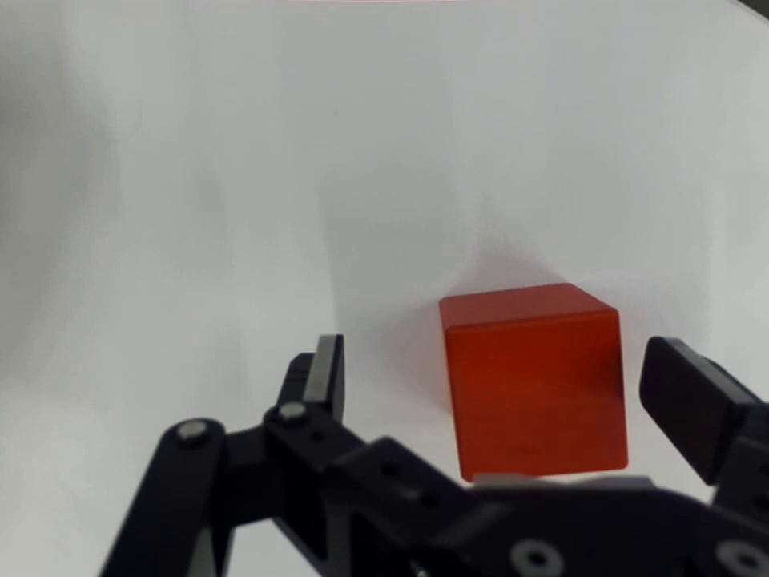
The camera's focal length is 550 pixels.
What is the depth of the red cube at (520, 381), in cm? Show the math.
Physical size ~ 5.0 cm
Edges: (448, 388), (622, 373)
Apparent size = sqrt((622 - 448)**2 + (388 - 373)**2) = 175 px
Distance from the camera = focal length * physical size / apparent size = 550 * 5.0 / 175 = 15.7 cm
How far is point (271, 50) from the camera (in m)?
0.195
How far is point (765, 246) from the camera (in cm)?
19.6
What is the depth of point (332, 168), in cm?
20.1
